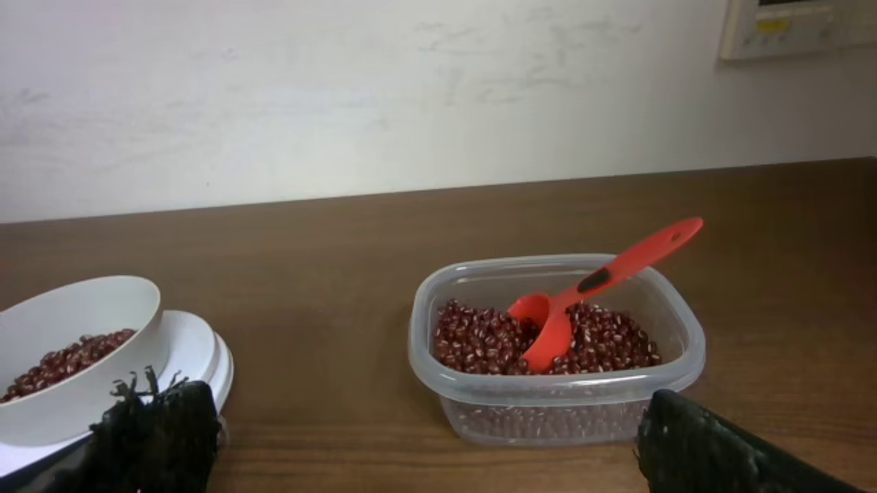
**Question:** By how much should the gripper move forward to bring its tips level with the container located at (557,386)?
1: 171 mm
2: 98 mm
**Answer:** 2: 98 mm

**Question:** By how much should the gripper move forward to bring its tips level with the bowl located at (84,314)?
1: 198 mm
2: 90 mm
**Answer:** 1: 198 mm

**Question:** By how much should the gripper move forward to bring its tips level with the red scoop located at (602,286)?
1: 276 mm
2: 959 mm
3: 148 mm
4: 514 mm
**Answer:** 3: 148 mm

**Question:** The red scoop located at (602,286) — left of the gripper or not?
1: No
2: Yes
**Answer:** 1: No

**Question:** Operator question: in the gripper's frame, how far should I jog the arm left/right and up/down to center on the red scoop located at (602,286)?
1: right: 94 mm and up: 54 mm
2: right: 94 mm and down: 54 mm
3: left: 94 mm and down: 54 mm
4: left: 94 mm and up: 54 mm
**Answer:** 2: right: 94 mm and down: 54 mm

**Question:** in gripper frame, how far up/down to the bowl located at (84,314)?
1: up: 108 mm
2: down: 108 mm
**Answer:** 2: down: 108 mm

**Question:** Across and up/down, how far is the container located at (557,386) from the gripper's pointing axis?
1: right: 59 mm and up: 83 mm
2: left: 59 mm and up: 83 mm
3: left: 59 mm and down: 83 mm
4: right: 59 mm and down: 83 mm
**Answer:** 4: right: 59 mm and down: 83 mm

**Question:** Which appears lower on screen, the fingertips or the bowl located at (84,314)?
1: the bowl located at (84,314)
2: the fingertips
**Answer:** 2: the fingertips

